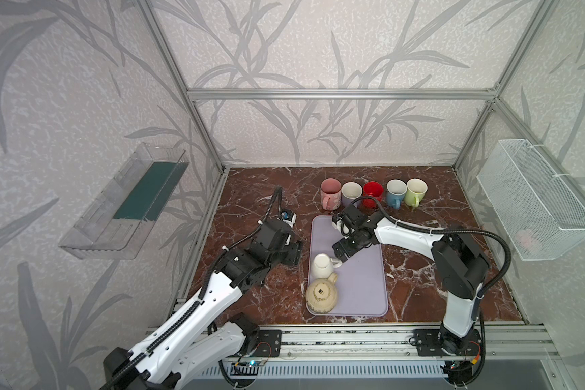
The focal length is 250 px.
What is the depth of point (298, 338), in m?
0.771
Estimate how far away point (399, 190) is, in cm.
103.5
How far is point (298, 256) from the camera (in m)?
0.687
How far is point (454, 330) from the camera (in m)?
0.633
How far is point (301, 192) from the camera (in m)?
1.144
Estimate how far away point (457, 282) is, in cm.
49.7
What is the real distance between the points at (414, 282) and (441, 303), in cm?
10.2
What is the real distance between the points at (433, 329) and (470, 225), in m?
0.463
